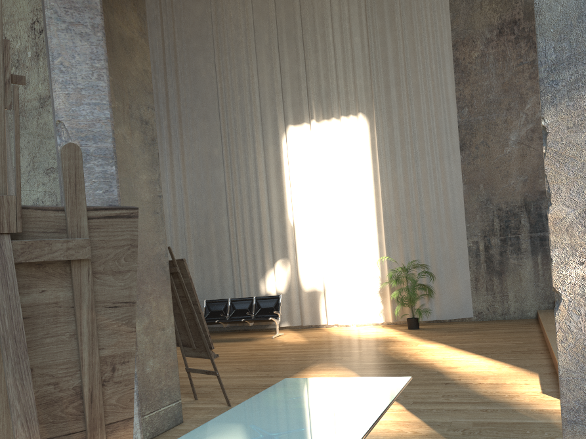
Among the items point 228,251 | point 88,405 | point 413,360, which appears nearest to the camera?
point 88,405

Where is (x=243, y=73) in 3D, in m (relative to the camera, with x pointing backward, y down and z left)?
(-13.25, -3.20, 1.10)

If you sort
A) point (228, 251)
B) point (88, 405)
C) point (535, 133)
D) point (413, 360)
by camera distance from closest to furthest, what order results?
point (88, 405) < point (413, 360) < point (535, 133) < point (228, 251)

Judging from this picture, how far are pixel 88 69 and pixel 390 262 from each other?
904 centimetres

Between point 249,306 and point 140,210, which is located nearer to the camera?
point 140,210

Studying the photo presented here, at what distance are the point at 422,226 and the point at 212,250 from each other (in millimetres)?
4803

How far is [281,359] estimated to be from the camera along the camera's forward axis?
8.48m

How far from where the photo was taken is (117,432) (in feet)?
4.87

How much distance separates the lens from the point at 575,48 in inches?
103

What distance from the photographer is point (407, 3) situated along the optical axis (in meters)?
12.0

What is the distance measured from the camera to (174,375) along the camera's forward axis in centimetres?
520

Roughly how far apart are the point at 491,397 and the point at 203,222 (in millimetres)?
9306

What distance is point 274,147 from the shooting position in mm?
12933

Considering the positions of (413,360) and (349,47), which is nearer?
(413,360)

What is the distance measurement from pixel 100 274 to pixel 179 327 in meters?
4.75

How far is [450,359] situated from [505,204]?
492cm

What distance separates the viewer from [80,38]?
3607 millimetres

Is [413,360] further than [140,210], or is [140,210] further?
[413,360]

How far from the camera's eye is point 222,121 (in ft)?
43.8

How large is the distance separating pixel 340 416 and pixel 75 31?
272 cm

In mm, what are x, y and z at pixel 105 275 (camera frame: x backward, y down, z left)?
(-1410, 138, 457)

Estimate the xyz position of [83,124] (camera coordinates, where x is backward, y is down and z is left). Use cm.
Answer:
(-355, -56, 125)

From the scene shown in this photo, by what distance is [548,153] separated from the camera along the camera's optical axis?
275 cm
